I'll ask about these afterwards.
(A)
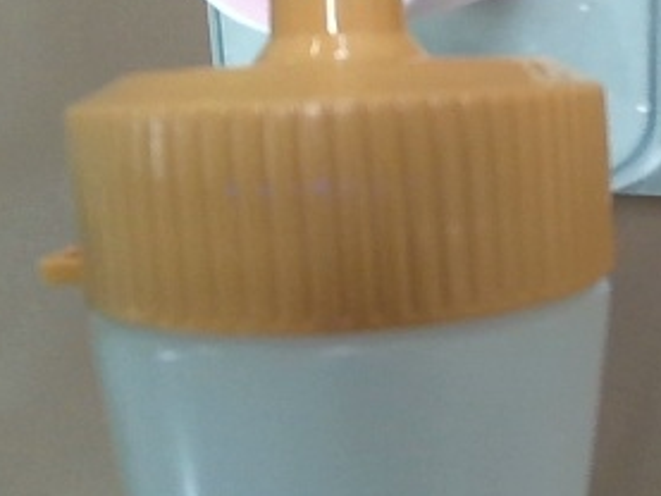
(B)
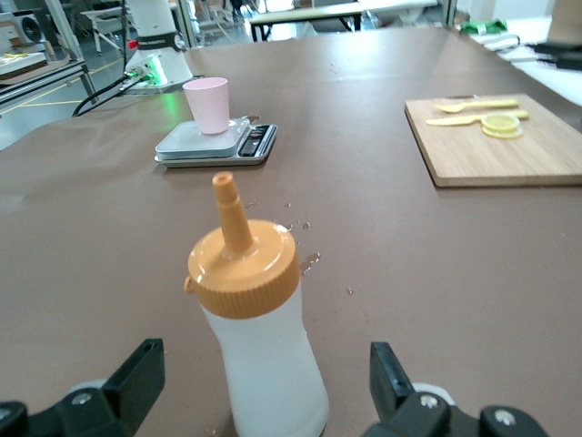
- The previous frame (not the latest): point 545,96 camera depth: 3.1 inches
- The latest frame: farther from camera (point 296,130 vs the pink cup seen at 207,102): point 296,130
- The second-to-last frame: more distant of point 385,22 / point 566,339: point 566,339
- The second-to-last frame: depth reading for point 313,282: 3.0 inches
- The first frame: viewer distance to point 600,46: 9.7 inches
